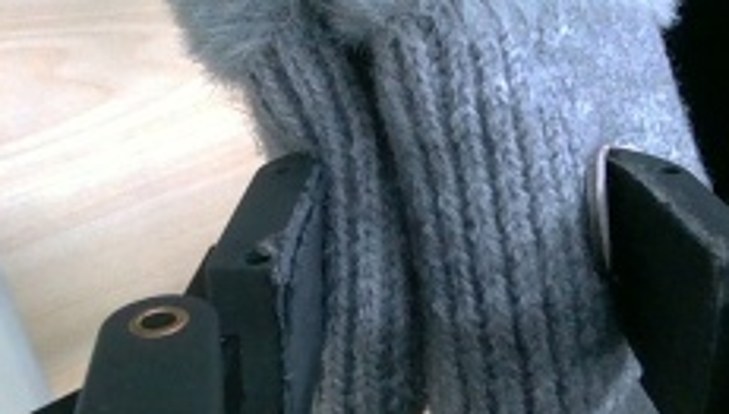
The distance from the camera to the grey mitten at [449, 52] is 0.088m.
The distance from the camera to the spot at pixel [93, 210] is 0.260m.
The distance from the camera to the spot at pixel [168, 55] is 0.310m.
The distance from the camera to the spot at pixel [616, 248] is 0.091m.
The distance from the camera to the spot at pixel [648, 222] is 0.082m.
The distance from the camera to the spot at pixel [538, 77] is 0.090m.
